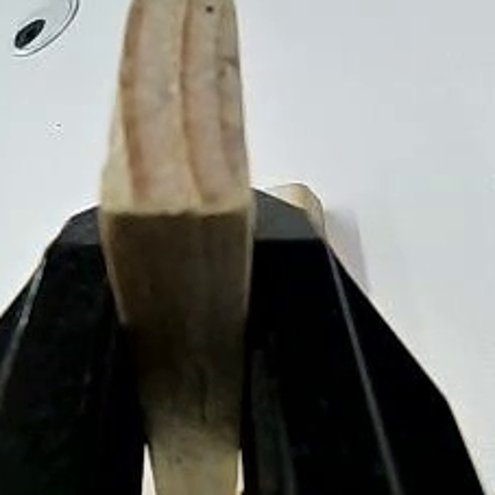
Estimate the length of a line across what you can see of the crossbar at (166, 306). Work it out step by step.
Physical size ~ 1.3 cm
Edges: (116, 306), (247, 306)
Size in pixels = 247 - 116 = 131 px
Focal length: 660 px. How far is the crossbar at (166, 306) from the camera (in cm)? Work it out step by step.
Distance from the camera = focal length * physical size / size in pixels = 660 * 1.3 / 131 = 6.5 cm
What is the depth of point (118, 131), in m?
0.064
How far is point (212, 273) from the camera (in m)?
0.061
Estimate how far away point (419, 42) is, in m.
0.254
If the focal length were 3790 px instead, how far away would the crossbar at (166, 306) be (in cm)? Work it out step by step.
Distance from the camera = focal length * physical size / size in pixels = 3790 * 1.3 / 131 = 37.6 cm
